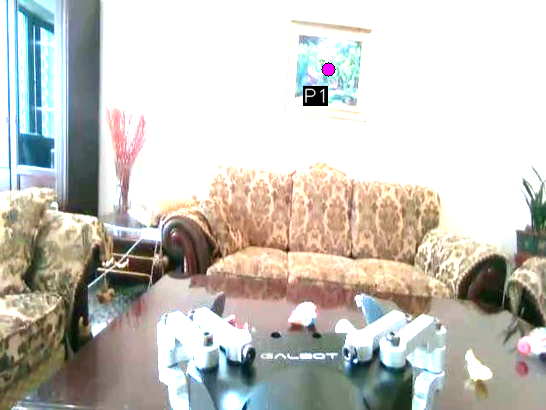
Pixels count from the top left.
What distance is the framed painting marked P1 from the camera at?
approx. 2.64 metres

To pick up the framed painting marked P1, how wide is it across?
approx. 0.79 metres

